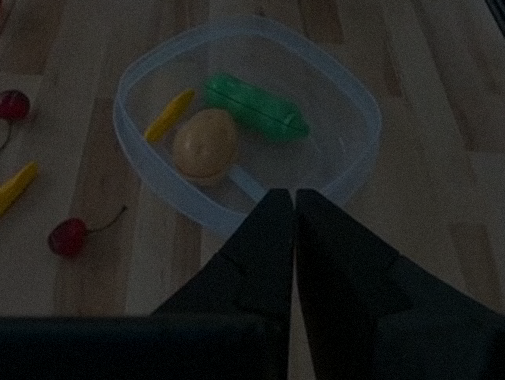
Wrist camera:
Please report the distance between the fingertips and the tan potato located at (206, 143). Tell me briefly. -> 24.3cm from the fingertips.
